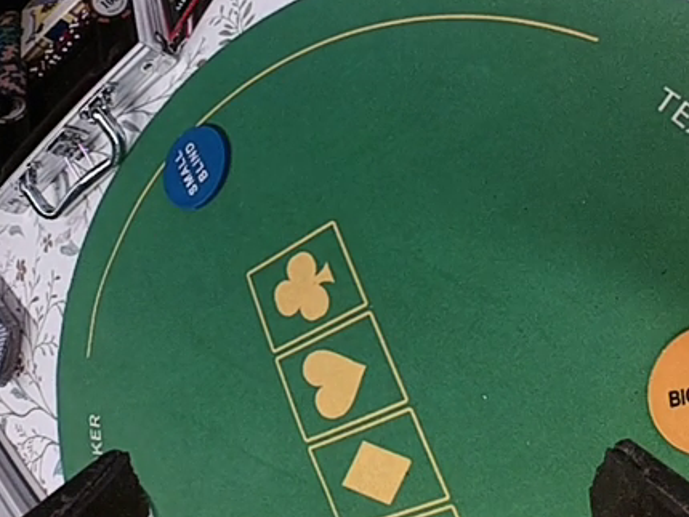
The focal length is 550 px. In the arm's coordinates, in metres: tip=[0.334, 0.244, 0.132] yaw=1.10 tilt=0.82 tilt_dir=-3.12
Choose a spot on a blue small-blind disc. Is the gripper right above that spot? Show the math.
Blue small-blind disc: pixel (196, 160)
Going straight down, the gripper lands at: (508, 408)
Gap right in the picture ≈ -0.163 m
Gap up in the picture ≈ 0.128 m
Picture right, in the arm's axes = (cos(yaw), sin(yaw)) = (cos(1.10), sin(1.10)) = (0.454, 0.891)
Picture up, in the arm's axes = (-sin(yaw), cos(yaw)) = (-0.891, 0.454)
Move = gap right * picture right + gap up * picture up = -0.163 * (0.454, 0.891) + 0.128 * (-0.891, 0.454) = (-0.188, -0.087) m
New position = tip + move = (0.334, 0.244) + (-0.188, -0.087) = (0.146, 0.157) m
Distance to move = sqrt((-0.188)^2 + (-0.087)^2) = 0.207 m
Lined up (within 0.02 m)? 0.207 >= 0.02, so no
